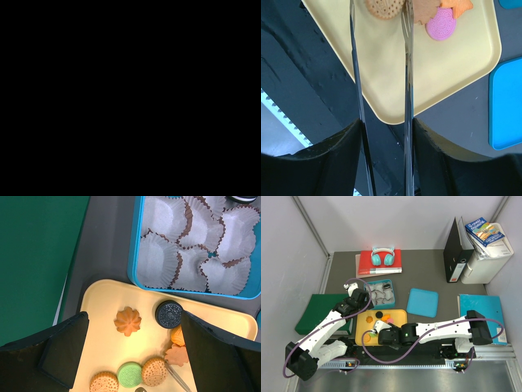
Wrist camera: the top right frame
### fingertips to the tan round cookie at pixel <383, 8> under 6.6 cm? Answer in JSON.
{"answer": false}

